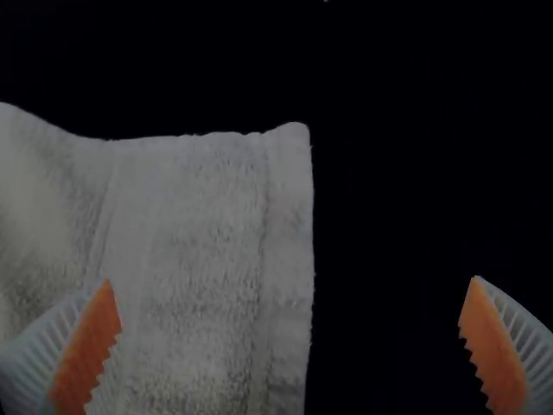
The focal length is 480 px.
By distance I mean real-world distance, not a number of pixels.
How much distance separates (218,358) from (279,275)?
37mm

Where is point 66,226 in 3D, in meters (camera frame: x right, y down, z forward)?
(-0.092, 0.004, 0.185)

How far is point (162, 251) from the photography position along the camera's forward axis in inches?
7.19

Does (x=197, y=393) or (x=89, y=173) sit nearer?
(x=197, y=393)

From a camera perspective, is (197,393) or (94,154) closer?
(197,393)

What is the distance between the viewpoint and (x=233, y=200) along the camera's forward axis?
18.9 cm

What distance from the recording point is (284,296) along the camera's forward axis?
0.547 feet

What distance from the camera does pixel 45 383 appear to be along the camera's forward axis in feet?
0.273

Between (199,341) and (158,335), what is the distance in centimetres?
1.6

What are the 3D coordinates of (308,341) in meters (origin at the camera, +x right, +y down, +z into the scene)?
(0.009, 0.043, 0.159)

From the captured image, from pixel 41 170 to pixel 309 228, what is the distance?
0.400 feet

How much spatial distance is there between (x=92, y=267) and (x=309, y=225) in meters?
0.090

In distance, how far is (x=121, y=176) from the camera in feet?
0.656

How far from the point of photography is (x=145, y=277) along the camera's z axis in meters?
0.178

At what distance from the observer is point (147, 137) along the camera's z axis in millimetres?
208

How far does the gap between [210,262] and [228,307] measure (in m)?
0.020

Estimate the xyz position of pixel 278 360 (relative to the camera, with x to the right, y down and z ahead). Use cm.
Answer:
(-0.1, 4.9, 15.6)

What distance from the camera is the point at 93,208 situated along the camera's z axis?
192 mm

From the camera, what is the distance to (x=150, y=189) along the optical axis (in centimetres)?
19.6
